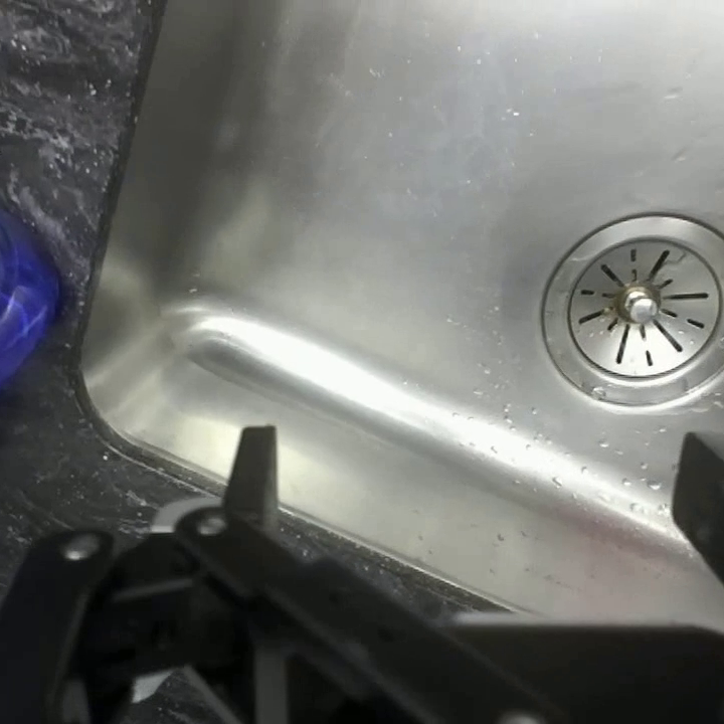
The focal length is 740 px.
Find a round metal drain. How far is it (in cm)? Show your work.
Location: (647, 313)
Opposite edges: (648, 216), (648, 403)
Apparent size = 403 - 216 = 187 px
True size: about 11.0 cm
Distance from the camera = focal length * true size / apparent size = 740 * 11.0 / 187 = 43.5 cm
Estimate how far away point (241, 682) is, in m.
0.11
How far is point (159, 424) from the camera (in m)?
0.37
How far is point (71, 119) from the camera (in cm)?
27.5
